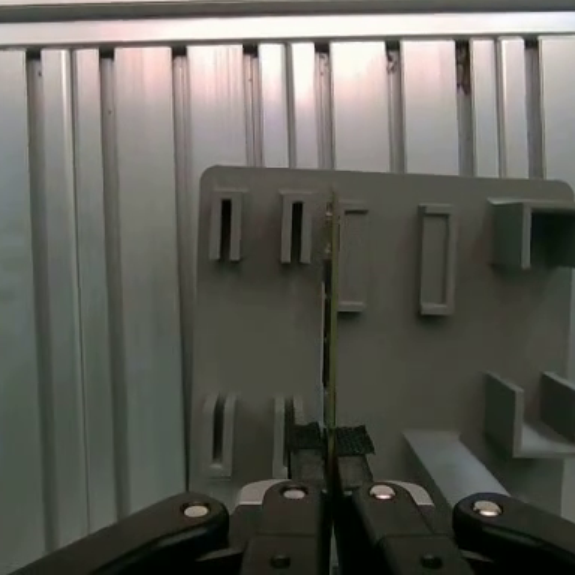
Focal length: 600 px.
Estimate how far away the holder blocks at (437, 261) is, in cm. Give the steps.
Actual span ≈ 5.9 cm
Endpoints: (437, 204), (437, 316)
Span in pixels = 316 − 204 = 112 px
Depth = focal length × actual span / span in pixels = 600 × 5.9 / 112 = 31.6 cm
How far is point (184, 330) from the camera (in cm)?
32.8
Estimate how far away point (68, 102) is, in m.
0.326
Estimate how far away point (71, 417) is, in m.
0.324
